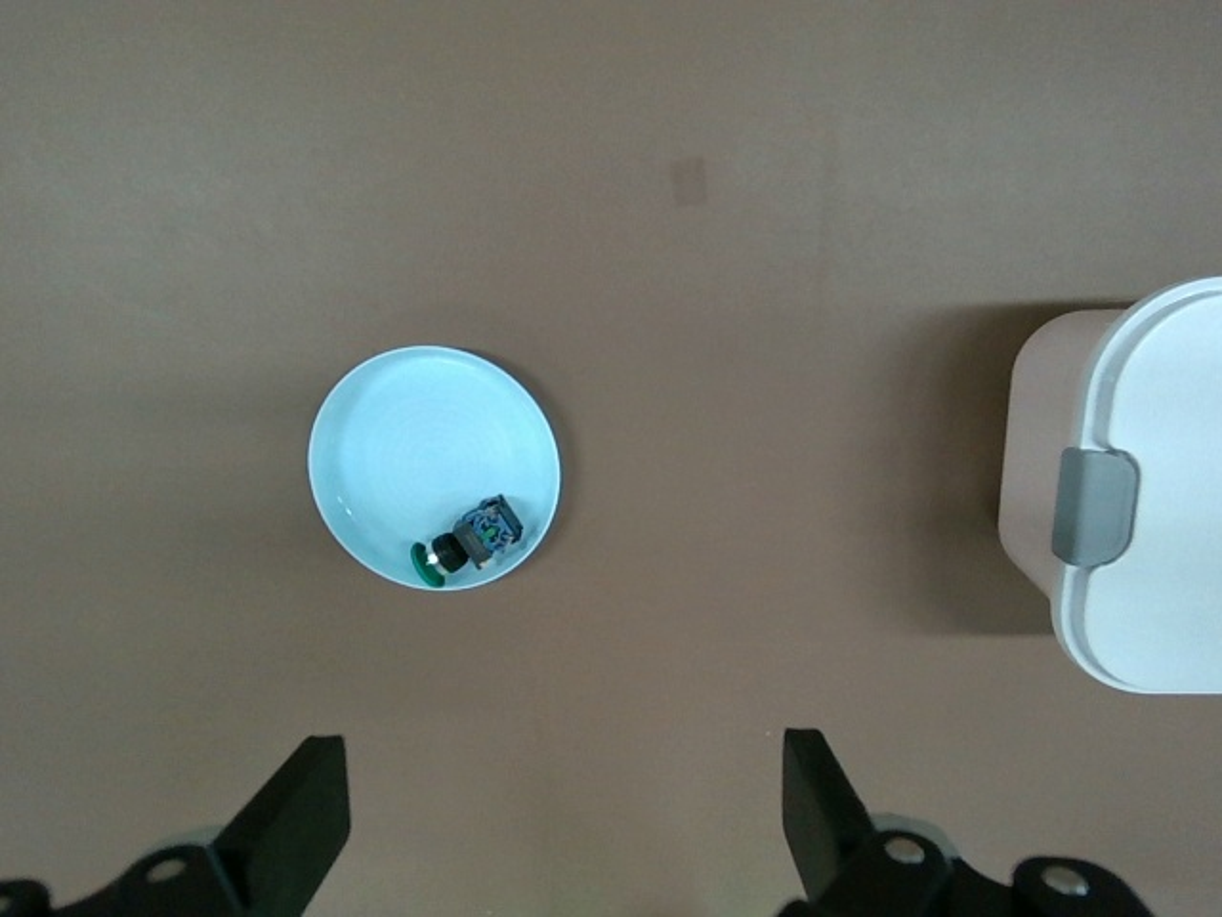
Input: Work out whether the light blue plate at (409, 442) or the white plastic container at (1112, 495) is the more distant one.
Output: The light blue plate
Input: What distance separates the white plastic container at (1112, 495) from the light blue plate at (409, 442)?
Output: About 450 millimeters
